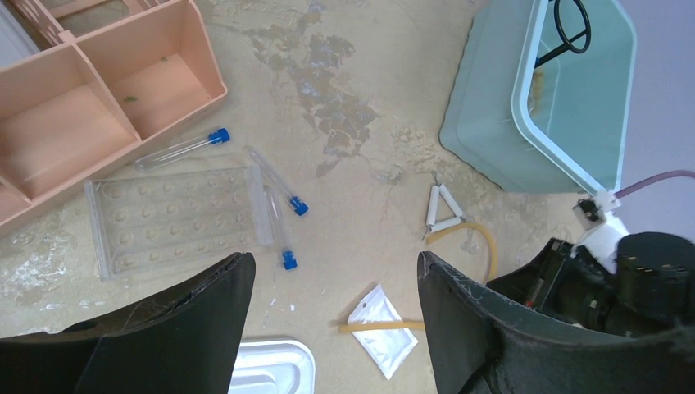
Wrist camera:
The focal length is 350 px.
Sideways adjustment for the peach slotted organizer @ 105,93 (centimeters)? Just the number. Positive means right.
-16.4

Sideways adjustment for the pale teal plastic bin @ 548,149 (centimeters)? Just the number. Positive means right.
+21.4

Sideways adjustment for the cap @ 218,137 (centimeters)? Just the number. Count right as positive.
-11.8

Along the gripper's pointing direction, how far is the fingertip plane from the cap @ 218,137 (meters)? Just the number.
0.184

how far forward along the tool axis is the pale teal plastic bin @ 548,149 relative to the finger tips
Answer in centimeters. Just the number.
20.5

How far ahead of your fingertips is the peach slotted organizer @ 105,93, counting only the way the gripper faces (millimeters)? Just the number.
136

